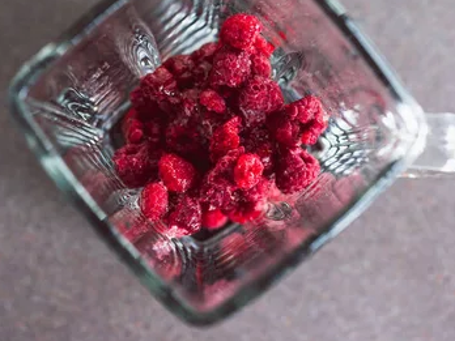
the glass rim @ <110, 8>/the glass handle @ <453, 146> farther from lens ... the glass handle
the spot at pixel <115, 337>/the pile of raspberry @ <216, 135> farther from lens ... the spot at pixel <115, 337>
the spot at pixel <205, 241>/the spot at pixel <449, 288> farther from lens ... the spot at pixel <449, 288>
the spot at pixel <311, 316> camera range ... 54 centimeters
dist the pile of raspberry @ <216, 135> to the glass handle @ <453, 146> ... 12 centimeters
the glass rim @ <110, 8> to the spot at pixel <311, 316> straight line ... 23 centimeters
